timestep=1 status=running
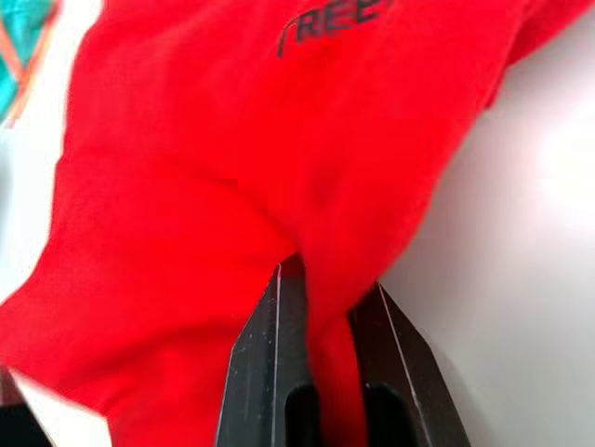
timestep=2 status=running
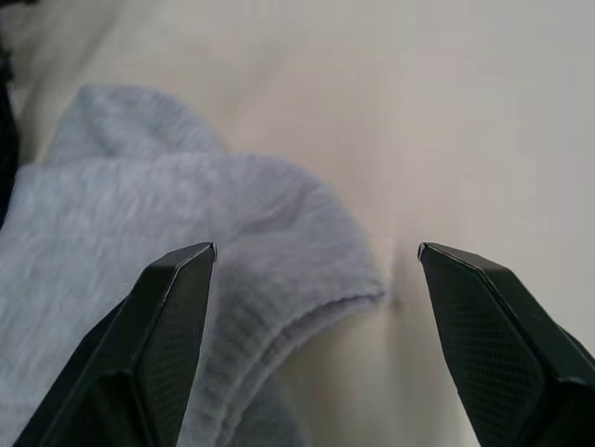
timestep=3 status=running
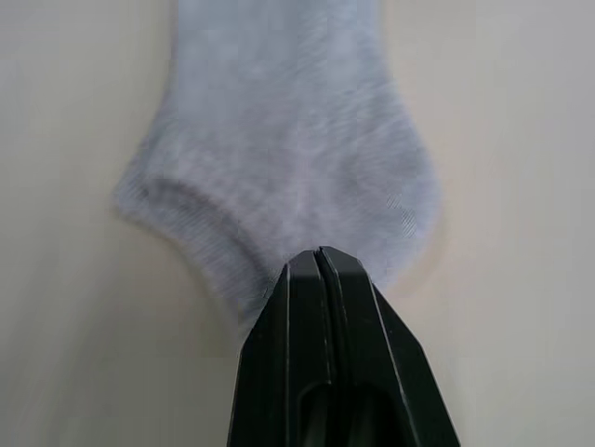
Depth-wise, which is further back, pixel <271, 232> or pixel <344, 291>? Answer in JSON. {"estimate": "pixel <271, 232>"}
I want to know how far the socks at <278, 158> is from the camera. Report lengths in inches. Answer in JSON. {"estimate_in": 4.4}
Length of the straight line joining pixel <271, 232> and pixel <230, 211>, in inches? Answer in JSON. {"estimate_in": 0.5}
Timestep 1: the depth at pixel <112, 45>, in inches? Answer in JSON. {"estimate_in": 7.2}
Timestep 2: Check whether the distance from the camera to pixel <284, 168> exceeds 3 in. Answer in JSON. {"estimate": true}
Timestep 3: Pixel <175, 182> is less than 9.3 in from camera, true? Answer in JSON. {"estimate": true}
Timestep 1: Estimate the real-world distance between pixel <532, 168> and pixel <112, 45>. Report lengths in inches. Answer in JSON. {"estimate_in": 7.6}
